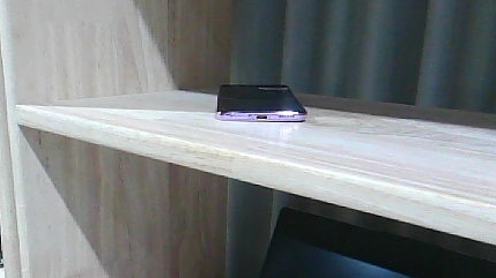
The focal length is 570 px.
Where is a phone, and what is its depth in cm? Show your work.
Position in the image: (242, 102)
Endpoints: (217, 102), (298, 102)
Size in the image = 298 − 217 = 81 px
Physical size ≈ 7.3 cm
Depth = focal length × physical size ÷ size in the image = 570 × 7.3 ÷ 81 = 51.4 cm
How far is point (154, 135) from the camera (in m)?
0.394
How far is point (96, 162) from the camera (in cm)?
59.3
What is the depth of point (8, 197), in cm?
53.7
